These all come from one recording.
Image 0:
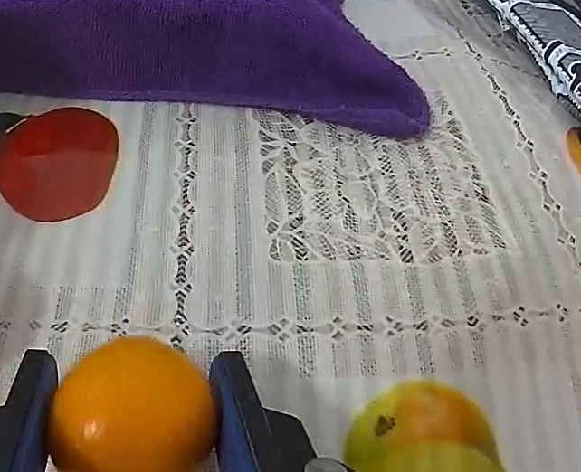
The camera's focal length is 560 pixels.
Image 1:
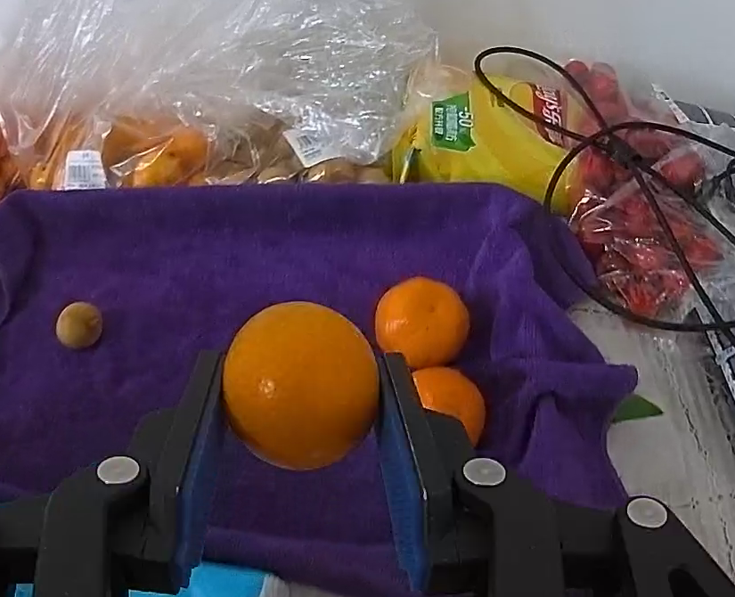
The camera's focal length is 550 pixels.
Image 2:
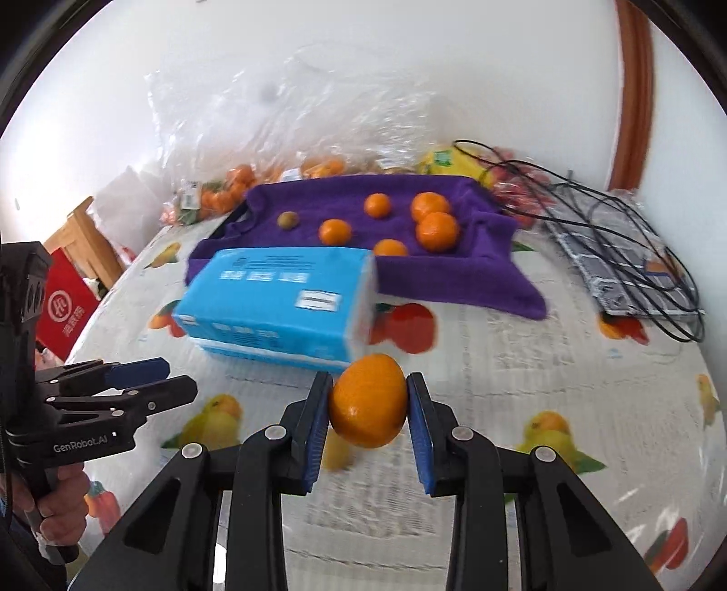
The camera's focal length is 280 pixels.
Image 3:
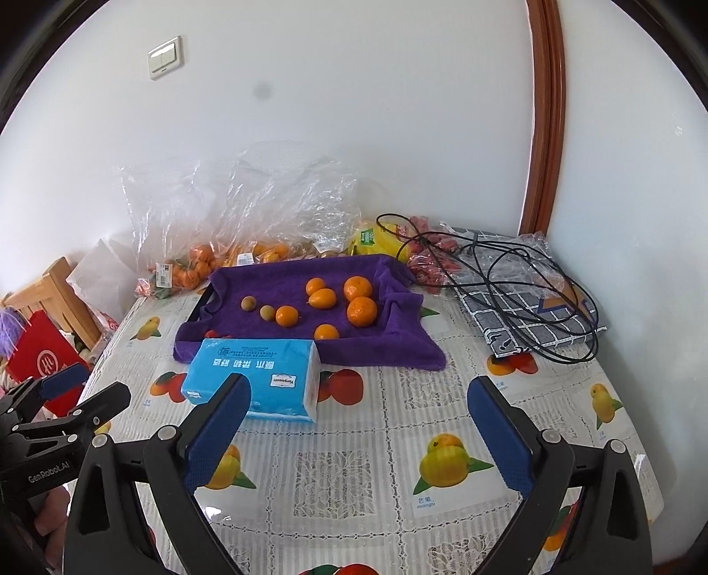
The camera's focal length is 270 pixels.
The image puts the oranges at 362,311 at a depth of 378 millimetres.
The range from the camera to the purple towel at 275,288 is 488 millimetres.
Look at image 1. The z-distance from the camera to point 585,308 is 293 millimetres.
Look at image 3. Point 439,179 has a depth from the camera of 537 millimetres.
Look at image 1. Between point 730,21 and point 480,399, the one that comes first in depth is point 480,399.
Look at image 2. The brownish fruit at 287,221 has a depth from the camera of 342 millimetres.
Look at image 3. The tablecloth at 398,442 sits 263 millimetres from the camera.
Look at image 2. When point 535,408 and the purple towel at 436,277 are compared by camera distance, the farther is the purple towel at 436,277.
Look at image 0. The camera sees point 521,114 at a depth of 205 millimetres.
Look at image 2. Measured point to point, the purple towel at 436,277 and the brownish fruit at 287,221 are 215 millimetres apart.
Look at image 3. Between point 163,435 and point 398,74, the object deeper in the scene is point 398,74.
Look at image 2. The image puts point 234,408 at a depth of 192 millimetres.
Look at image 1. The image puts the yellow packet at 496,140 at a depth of 325 millimetres.
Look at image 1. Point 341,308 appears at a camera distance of 295 millimetres.
